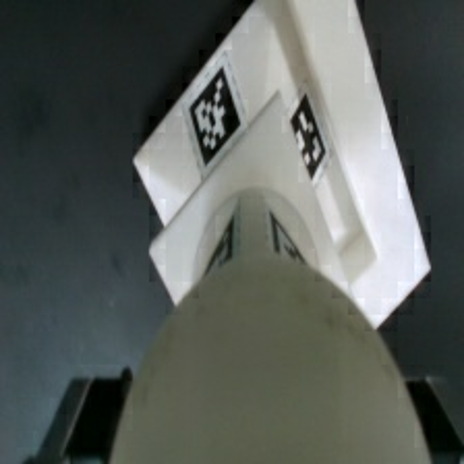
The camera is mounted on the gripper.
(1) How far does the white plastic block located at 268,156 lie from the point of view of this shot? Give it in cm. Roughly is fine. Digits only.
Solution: 11
